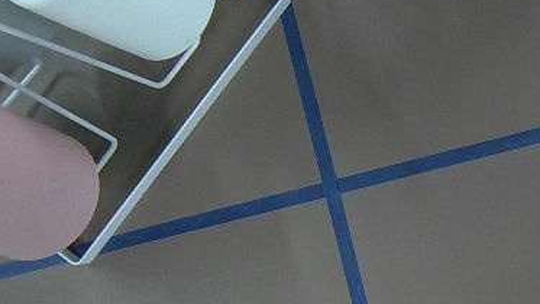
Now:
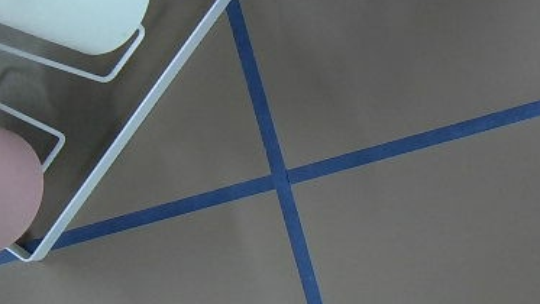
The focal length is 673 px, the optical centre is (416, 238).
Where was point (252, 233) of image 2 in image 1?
[301, 241]
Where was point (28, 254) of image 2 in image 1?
[77, 257]
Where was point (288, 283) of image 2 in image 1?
[336, 292]
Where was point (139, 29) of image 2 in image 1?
[197, 36]
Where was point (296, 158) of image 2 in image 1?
[346, 167]
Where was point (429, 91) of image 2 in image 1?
[482, 103]
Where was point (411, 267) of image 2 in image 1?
[460, 279]
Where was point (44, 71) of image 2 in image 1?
[98, 76]
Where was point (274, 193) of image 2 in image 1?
[324, 201]
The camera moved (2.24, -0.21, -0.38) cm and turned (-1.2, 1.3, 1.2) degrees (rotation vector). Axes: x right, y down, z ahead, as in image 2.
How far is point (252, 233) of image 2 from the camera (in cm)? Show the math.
Match in image 1: (301, 241)
Lens distortion: small
With the camera's turn undone = (301, 241) rotated by (1.2, -1.3, -1.2) degrees = (285, 229)
Disparity in x = 285 - 252 = 33 px
Pixels from centre = 285 - 416 = -131 px
Depth = (focal length * move right - pixels from centre * move ahead) / disparity = (673 * 2.24 - (-131) * (-0.38)) / 33 = (1507.52 - 49.78) / 33 = 1457.74 / 33 = 44.2 cm
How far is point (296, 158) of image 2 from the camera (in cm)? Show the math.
Match in image 1: (346, 167)
Lens distortion: small
With the camera's turn undone = (346, 167) rotated by (1.2, -1.3, -1.2) degrees = (329, 154)
Disparity in x = 329 - 296 = 33 px
Pixels from centre = 329 - 416 = -87 px
Depth = (focal length * move right - pixels from centre * move ahead) / disparity = (673 * 2.24 - (-87) * (-0.38)) / 33 = (1507.52 - 33.06) / 33 = 1474.46 / 33 = 44.7 cm
